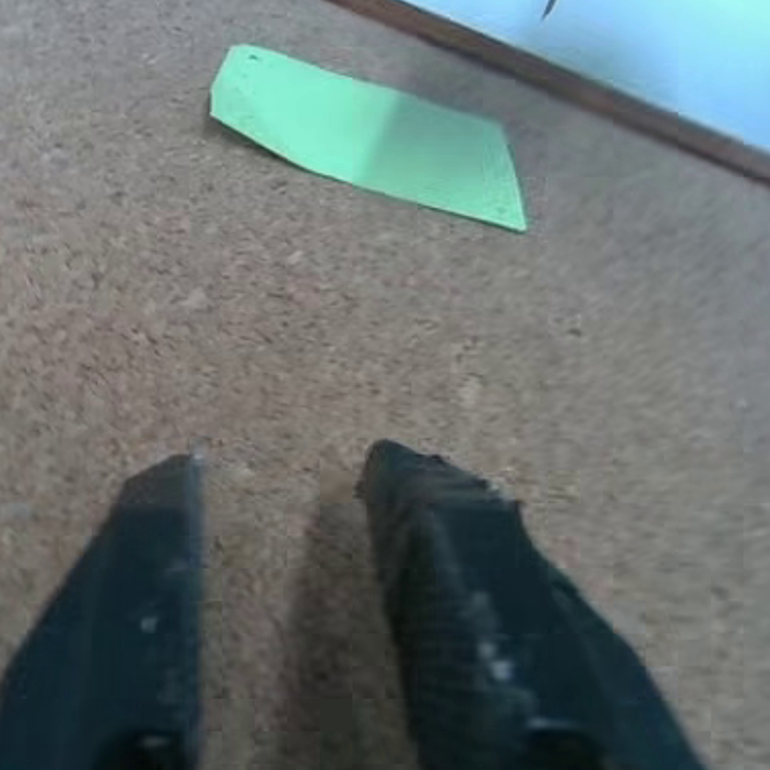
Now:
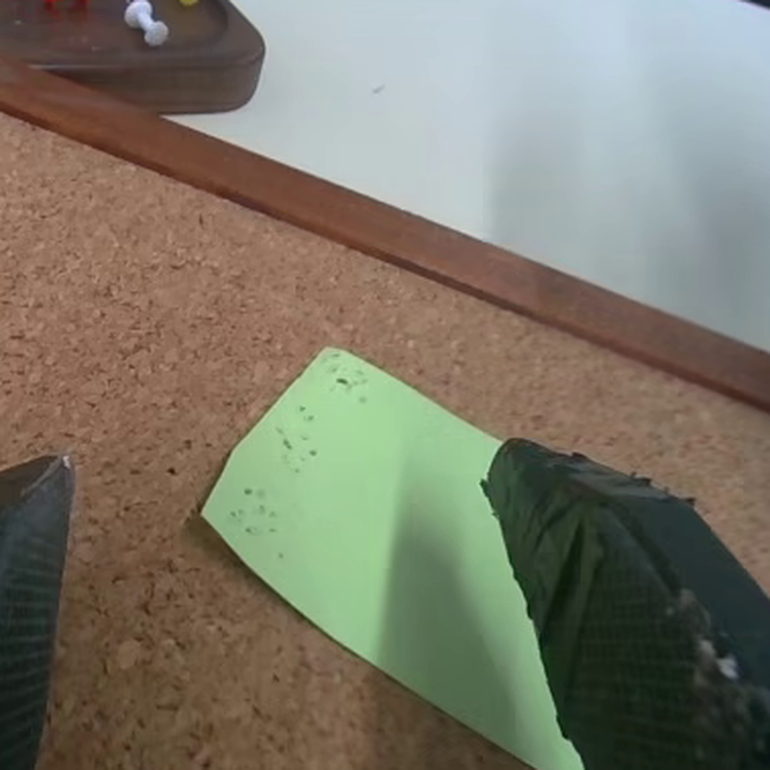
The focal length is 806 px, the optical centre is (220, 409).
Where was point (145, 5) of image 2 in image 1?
out of view
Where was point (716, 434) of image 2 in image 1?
[643, 154]
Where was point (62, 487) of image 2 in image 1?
on the gripper
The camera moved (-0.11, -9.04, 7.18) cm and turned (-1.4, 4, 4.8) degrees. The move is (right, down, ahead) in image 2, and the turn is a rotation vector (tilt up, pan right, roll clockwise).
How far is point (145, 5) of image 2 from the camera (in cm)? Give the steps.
Match in image 1: out of view, so can't triangulate
Depth ~ 21.8 cm
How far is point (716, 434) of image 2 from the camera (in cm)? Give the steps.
Match in image 1: (643, 154)
Lens distortion: small
With the camera's turn undone = (643, 154) rotated by (1.4, -4, -4.8) degrees = (554, 109)
Disparity in y = 109 - 434 = -325 px
Pixels from centre = 109 - 409 = -300 px
Depth = (focal length * move down - pixels from centre * move ahead) / disparity = (806 * (-9.04) - (-300) * 7.18) / (-325) = (-7286.24 - (-2154)) / (-325) = -5132.24 / (-325) = 15.8 cm
